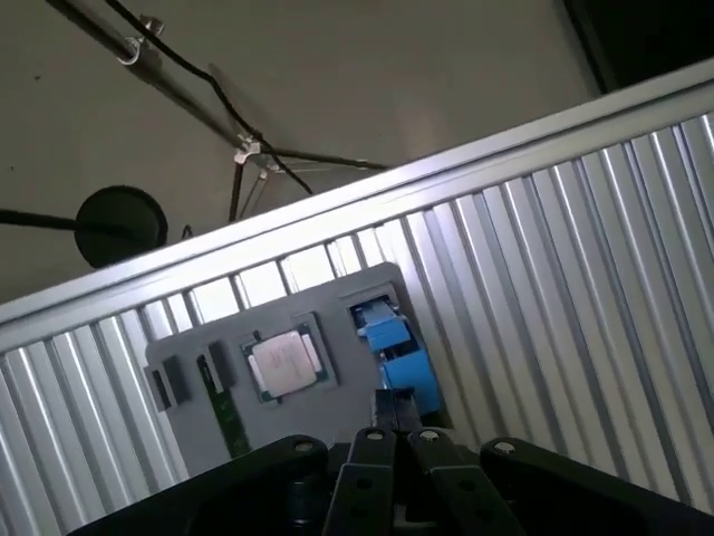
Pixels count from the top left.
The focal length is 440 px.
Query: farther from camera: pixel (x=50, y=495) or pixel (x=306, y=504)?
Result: pixel (x=50, y=495)
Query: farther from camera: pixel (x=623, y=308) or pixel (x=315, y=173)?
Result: pixel (x=315, y=173)
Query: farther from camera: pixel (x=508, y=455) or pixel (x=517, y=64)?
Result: pixel (x=517, y=64)
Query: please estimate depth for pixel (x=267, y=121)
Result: roughly 117.3 cm
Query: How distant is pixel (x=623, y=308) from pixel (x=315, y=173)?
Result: roughly 93.6 cm
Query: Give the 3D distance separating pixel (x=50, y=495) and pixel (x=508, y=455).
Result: roughly 39.2 cm
